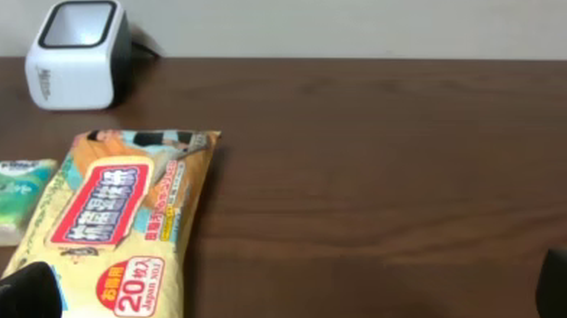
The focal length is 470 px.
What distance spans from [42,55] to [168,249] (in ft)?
0.992

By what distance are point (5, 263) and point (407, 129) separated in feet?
1.154

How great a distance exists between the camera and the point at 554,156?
41.3cm

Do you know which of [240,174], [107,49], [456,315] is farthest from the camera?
[107,49]

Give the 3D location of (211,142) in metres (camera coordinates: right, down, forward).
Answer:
(-0.058, -0.014, 0.384)

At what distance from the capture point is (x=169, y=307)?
0.256 m

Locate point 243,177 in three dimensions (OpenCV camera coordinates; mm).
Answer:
(-33, 15, 398)

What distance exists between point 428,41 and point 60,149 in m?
0.443

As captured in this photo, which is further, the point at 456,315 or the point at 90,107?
the point at 90,107

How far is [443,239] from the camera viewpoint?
334 mm

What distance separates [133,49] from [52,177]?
0.298 meters

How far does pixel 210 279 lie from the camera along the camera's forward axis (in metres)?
0.310

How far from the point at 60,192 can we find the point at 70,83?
196mm

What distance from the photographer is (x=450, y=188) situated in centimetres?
38.0

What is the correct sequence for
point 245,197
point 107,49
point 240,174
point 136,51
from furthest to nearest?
1. point 136,51
2. point 107,49
3. point 240,174
4. point 245,197

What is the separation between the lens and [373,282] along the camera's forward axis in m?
0.304

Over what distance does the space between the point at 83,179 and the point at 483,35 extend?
0.493m

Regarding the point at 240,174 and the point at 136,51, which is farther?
the point at 136,51

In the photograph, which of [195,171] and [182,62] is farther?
[182,62]

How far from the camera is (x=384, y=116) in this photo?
477 millimetres

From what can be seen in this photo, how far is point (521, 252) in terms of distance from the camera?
1.058 feet

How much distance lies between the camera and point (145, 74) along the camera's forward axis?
0.569 metres

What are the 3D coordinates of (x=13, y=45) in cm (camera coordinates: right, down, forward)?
(-35.9, -15.2, 61.7)
